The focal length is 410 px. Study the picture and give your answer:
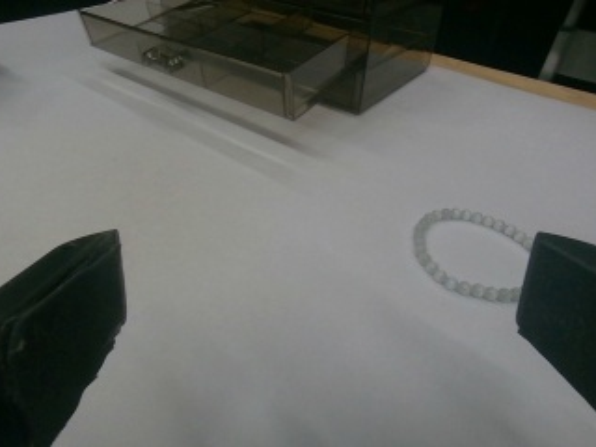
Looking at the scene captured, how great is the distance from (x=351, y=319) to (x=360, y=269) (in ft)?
0.099

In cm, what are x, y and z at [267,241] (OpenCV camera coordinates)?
(-1.6, 0.9, 20.8)

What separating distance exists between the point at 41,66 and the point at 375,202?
35.0 centimetres

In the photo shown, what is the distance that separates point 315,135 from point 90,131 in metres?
0.163

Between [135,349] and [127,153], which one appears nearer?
[135,349]

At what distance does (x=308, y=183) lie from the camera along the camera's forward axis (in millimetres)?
247

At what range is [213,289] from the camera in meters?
0.183

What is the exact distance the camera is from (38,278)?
0.064 meters

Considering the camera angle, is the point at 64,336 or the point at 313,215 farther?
the point at 313,215

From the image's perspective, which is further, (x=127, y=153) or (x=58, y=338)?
(x=127, y=153)

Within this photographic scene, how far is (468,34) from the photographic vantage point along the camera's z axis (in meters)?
1.618

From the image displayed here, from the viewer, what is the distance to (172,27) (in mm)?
390

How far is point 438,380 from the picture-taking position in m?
0.155

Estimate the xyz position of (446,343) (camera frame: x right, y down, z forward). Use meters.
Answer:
(0.060, 0.049, 0.168)

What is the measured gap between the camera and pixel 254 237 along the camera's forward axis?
20.9 cm

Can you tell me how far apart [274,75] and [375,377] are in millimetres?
172

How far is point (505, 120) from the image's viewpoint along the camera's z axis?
324 millimetres
